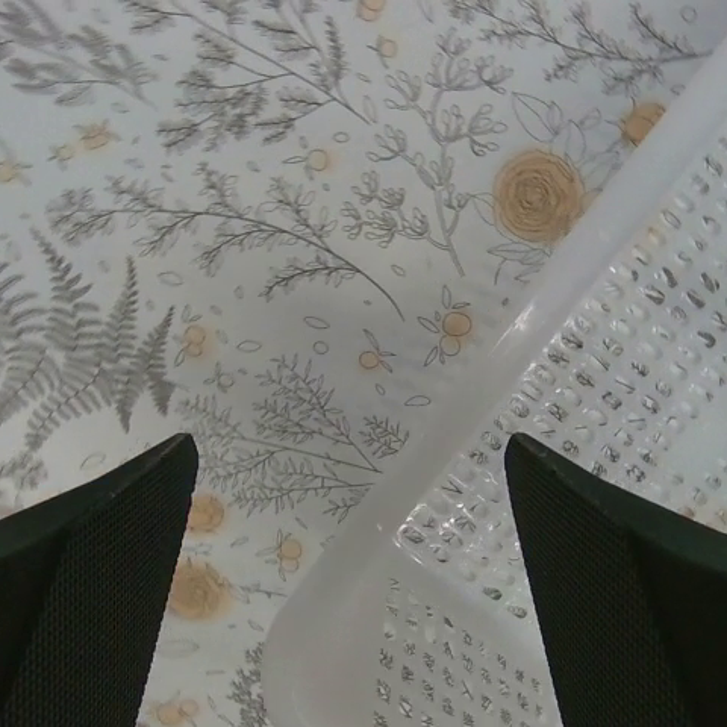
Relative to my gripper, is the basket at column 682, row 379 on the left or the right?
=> Right.
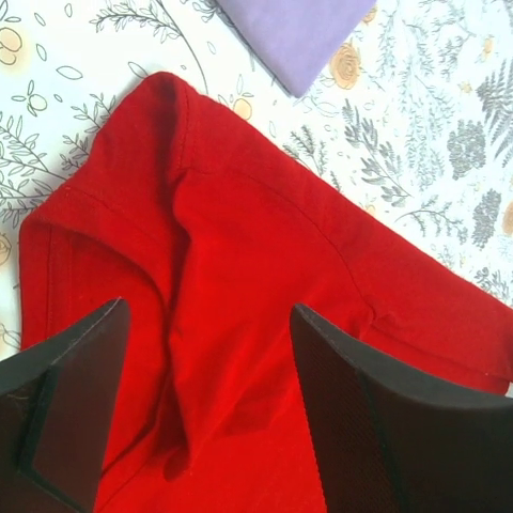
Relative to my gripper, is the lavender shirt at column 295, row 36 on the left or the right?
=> Right.
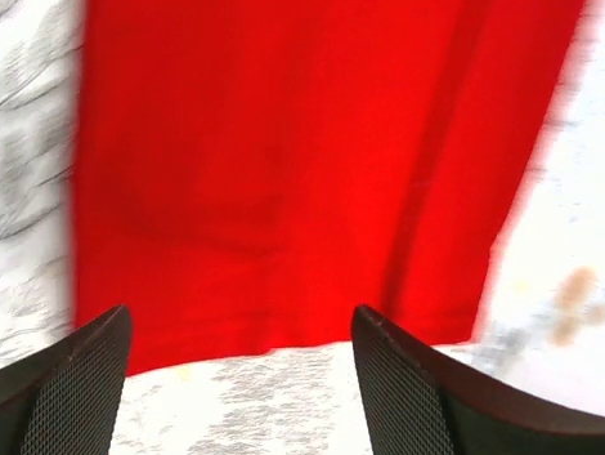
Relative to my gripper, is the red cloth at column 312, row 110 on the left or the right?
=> Right.
